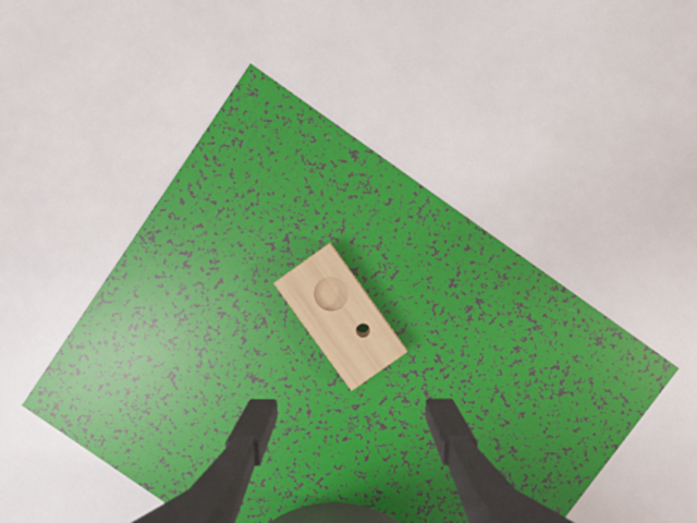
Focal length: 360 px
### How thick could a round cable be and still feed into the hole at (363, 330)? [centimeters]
1

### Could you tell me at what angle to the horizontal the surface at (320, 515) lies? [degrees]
82

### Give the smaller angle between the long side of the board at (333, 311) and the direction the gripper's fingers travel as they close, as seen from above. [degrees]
55

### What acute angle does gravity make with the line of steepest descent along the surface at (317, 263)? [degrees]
90

